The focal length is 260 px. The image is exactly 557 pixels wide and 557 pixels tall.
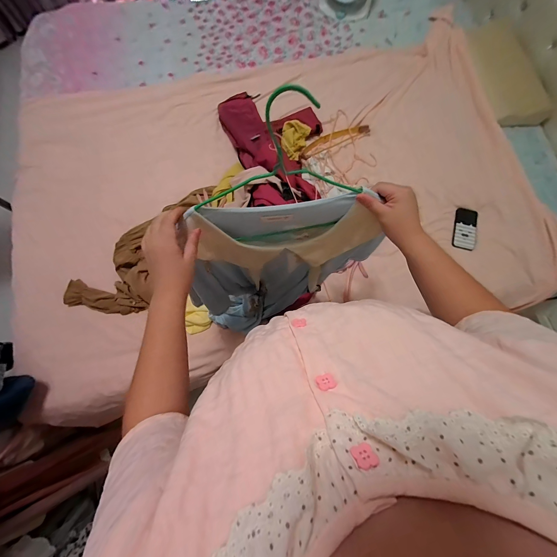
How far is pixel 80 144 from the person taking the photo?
0.902 metres

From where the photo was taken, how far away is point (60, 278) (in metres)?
0.837

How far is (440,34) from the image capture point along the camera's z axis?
1004 mm

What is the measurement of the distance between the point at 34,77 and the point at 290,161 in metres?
1.087

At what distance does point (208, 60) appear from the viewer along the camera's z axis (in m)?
1.061

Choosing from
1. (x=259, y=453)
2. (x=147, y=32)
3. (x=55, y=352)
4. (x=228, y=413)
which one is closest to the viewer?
(x=259, y=453)

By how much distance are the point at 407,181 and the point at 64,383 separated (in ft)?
4.403

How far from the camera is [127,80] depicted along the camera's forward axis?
1.000 metres

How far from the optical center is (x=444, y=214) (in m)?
0.940

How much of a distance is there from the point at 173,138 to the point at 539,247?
4.470 ft

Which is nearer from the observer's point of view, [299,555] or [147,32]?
[299,555]

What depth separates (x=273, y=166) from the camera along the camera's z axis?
0.901 meters

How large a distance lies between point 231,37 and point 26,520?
182.5cm

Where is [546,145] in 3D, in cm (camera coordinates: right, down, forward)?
(100.3, -49.9, 95.6)

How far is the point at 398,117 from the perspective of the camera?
97.0 centimetres

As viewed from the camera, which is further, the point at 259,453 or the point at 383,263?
the point at 383,263

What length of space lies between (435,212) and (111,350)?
48.26 inches

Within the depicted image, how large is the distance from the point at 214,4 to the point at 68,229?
1171 mm

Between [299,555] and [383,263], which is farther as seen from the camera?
[383,263]

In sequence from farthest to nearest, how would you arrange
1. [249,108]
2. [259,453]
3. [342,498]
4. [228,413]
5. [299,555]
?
[249,108] > [228,413] > [259,453] > [342,498] > [299,555]

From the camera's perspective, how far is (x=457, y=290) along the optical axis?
377 mm

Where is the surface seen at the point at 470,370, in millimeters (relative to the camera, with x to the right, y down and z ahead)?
(146, 70, 195)

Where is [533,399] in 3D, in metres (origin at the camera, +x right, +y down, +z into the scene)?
(0.164, 0.078, 0.164)
